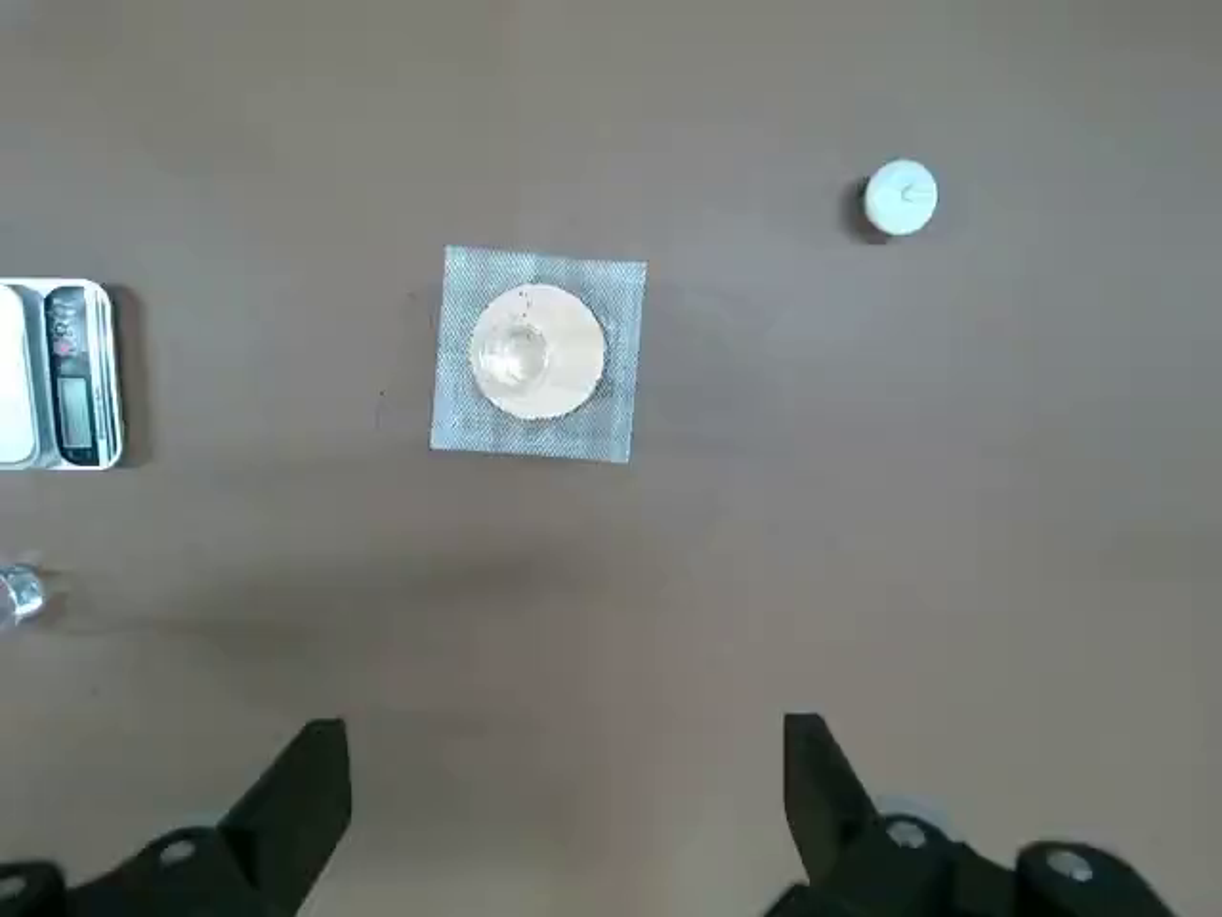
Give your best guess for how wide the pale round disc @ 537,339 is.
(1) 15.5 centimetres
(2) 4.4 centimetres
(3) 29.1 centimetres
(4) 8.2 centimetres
(4) 8.2 centimetres
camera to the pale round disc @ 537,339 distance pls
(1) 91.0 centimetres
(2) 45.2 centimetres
(2) 45.2 centimetres
